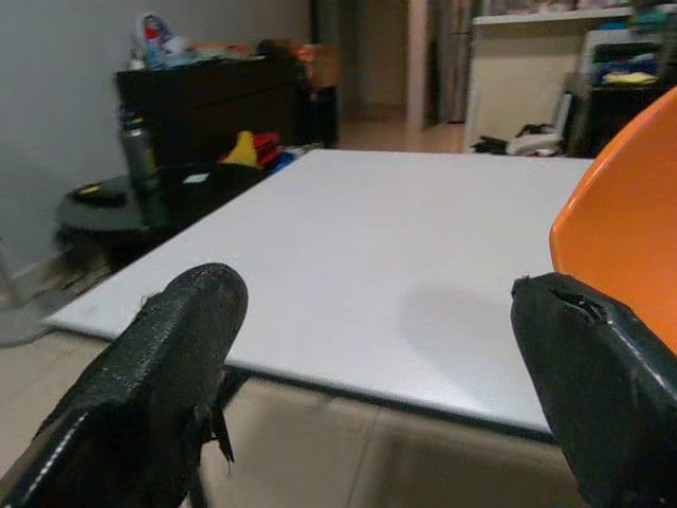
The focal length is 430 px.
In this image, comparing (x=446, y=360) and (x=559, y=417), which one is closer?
(x=559, y=417)

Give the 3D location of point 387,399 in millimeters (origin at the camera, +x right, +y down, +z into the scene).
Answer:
(30, 102, 303)

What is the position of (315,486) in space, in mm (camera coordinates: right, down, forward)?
(-60, 481, 892)

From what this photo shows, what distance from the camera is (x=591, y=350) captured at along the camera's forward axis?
72mm

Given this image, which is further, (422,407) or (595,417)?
(422,407)

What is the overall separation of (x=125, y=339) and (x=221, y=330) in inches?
0.80

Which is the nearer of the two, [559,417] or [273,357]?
[559,417]

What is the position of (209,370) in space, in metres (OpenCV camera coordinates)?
(-0.025, 0.021, 0.079)

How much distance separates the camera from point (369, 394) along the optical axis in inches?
12.10

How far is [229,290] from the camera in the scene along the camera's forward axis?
0.304ft

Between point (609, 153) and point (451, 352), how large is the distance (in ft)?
0.597

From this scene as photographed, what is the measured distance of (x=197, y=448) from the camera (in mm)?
74

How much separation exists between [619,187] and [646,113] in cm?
4.1

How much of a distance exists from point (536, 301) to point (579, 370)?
0.018 metres

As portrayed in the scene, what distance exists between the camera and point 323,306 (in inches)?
15.79

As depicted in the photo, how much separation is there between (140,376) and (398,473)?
97.6 centimetres

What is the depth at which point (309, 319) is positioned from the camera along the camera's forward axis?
0.385 m

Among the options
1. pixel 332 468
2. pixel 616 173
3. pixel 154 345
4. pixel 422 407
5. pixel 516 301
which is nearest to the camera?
pixel 154 345

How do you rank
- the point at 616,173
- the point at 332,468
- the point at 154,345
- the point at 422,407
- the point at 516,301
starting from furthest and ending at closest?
1. the point at 332,468
2. the point at 422,407
3. the point at 616,173
4. the point at 516,301
5. the point at 154,345

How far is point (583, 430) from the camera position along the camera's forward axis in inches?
2.94

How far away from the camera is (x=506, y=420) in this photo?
0.279 meters

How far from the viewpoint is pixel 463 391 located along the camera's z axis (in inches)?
11.93
